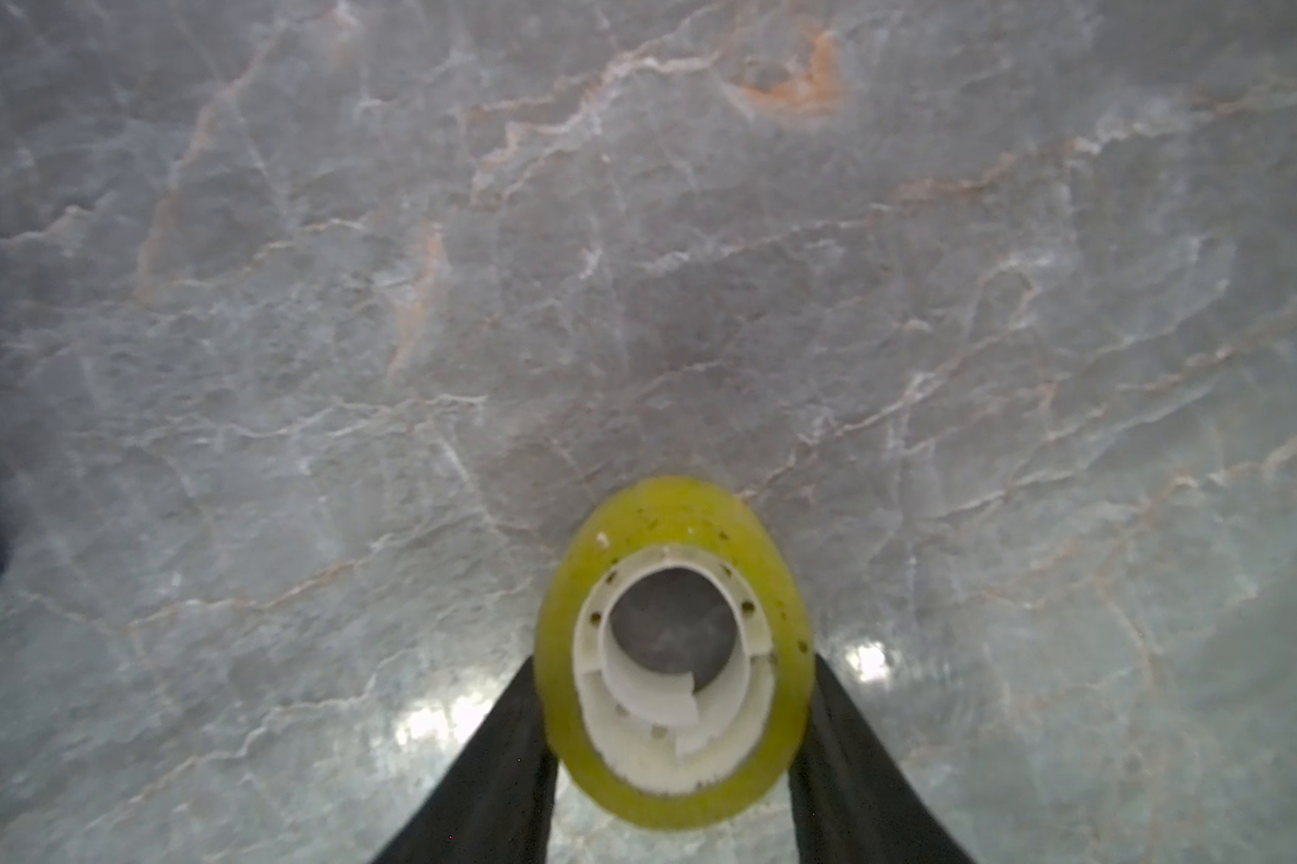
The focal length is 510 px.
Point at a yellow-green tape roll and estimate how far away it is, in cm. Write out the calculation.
Pixel: (736, 743)
Edge pixels: (535, 680), (809, 626)
Apparent span = √((809 - 535)² + (680 - 626)²) = 279 px
Real span ≈ 4.4 cm
Distance = focal length × real span / apparent span = 510 × 4.4 / 279 = 8.0 cm
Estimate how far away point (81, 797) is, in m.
0.106
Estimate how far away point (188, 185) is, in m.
0.093
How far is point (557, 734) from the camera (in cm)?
7.9
